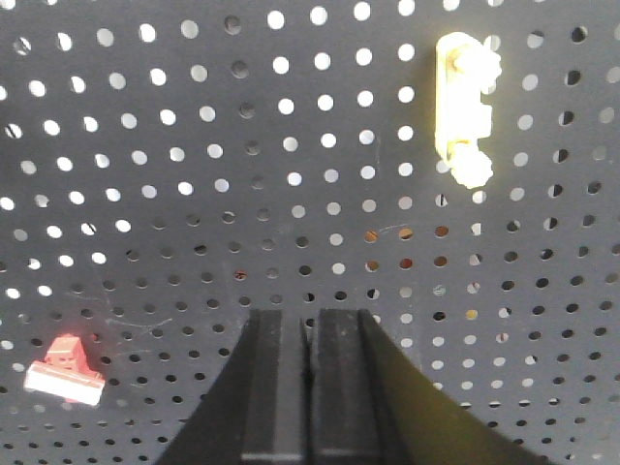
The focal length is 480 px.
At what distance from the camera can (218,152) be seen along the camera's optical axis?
8.12 inches

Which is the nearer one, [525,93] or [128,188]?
[525,93]

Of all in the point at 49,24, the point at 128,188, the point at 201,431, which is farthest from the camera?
the point at 128,188

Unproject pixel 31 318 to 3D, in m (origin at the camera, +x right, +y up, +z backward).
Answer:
(-0.143, -0.053, -0.251)

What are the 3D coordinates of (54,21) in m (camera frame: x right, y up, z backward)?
(-0.097, 0.074, -0.185)

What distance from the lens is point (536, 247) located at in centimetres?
22.6

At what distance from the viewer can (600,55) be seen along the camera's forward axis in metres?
0.190

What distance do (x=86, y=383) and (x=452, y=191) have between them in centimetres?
20.6

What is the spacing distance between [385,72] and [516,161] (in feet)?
0.224

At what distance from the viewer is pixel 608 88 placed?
0.194m

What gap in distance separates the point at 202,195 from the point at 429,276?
0.114m

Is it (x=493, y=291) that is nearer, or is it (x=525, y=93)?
(x=525, y=93)

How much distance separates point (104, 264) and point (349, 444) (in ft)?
0.641

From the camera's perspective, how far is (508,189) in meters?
0.211

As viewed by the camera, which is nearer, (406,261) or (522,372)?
(406,261)

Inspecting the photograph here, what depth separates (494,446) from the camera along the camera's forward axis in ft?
0.210

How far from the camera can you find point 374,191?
0.700 ft

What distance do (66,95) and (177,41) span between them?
5.2cm

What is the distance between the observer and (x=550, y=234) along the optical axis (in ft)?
0.728

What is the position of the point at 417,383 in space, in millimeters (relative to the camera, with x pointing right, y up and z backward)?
(18, -28, -81)

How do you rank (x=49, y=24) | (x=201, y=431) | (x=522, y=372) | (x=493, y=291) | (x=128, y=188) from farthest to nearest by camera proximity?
(x=522, y=372)
(x=493, y=291)
(x=128, y=188)
(x=49, y=24)
(x=201, y=431)

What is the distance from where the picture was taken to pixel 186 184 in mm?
214

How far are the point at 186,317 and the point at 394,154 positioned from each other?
0.442 feet
